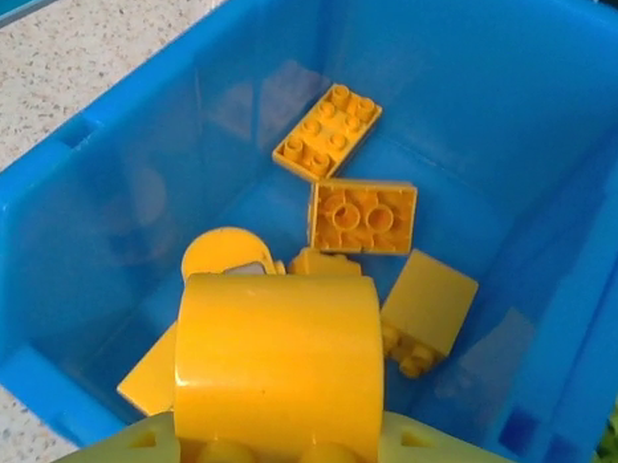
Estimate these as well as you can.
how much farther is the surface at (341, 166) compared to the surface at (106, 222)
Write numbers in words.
Ninety-eight millimetres

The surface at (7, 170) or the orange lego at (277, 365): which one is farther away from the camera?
The surface at (7, 170)

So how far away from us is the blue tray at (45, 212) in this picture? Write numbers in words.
One hundred forty-nine millimetres

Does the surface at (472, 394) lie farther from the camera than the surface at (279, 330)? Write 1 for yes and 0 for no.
1

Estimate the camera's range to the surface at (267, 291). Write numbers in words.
Eighty-five millimetres

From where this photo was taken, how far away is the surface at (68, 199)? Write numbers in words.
One hundred fifty-five millimetres

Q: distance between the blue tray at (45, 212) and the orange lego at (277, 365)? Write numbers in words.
One hundred six millimetres

